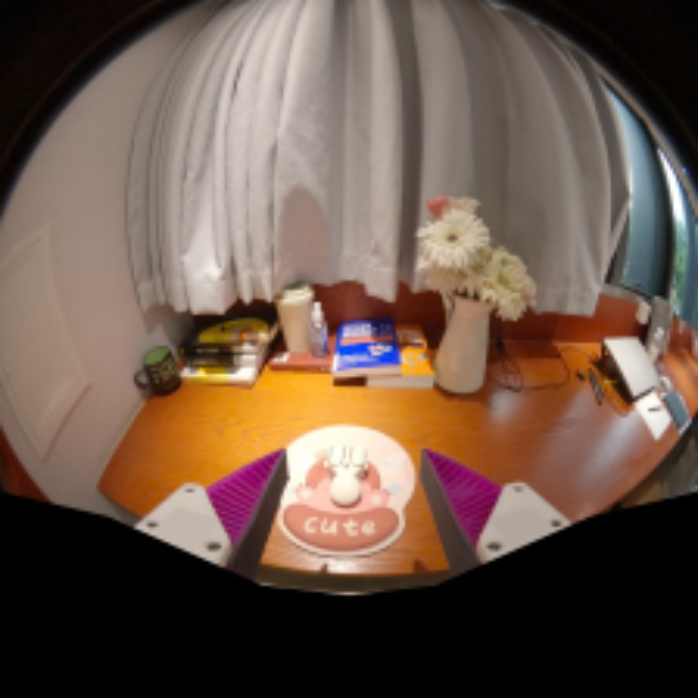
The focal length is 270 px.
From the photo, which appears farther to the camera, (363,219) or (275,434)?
(363,219)

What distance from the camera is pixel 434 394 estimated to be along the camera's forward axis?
1.850 feet

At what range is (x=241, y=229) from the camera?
451 mm

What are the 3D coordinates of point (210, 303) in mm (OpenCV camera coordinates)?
(-274, -87, 482)

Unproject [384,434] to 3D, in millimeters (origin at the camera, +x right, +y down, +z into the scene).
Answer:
(64, 158, 479)

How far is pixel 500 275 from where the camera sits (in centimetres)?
39.7

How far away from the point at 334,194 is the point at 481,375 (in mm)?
507

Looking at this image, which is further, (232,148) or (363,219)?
(363,219)

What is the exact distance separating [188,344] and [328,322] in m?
0.388

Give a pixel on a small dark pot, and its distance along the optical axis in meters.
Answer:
(160, 369), 0.524 meters

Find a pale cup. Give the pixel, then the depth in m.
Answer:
(300, 319), 0.607 m

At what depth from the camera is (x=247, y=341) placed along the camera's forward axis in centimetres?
61.3

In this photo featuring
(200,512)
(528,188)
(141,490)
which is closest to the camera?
(200,512)

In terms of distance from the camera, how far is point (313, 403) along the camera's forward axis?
21.75 inches

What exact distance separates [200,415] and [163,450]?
0.121 metres

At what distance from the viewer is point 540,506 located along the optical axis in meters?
0.072

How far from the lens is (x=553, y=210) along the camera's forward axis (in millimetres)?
402

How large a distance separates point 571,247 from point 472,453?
20.66 inches

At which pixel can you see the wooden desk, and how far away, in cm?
(531, 437), 43.4 cm

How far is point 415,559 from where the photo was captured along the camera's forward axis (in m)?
0.277
